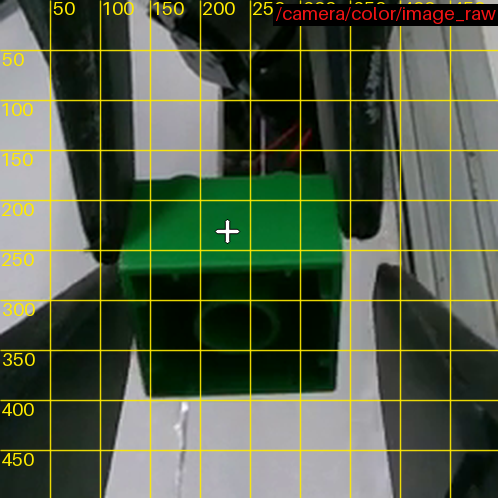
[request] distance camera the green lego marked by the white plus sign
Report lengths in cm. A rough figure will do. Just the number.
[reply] 13
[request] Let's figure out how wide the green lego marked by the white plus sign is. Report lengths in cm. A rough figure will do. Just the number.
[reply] 3
